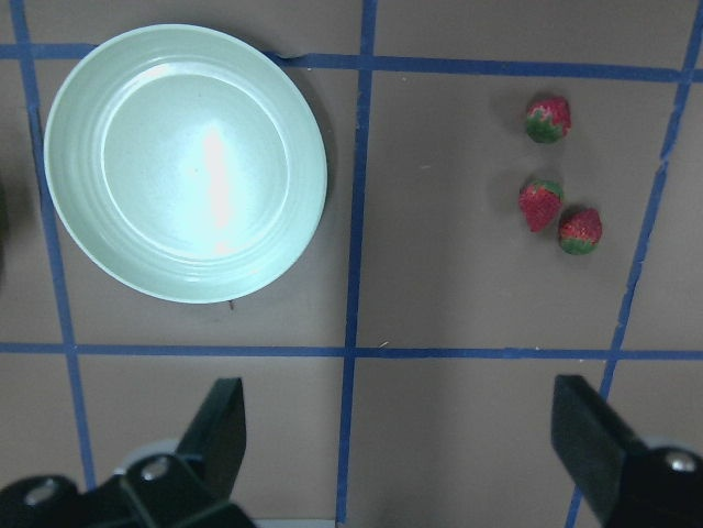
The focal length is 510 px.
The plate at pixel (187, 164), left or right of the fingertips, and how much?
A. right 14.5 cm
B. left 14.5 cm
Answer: B.
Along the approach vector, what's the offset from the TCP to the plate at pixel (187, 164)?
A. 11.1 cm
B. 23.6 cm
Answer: B.
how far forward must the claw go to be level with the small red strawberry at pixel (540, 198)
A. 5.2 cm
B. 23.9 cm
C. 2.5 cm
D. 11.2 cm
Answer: B.
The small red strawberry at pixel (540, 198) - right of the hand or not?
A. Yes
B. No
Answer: A.
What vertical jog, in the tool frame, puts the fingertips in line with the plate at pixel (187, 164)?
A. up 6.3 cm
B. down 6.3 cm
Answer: A.
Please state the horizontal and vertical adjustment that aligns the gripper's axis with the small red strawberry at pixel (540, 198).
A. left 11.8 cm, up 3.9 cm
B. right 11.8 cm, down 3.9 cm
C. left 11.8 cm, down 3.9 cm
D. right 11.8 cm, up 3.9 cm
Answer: D.
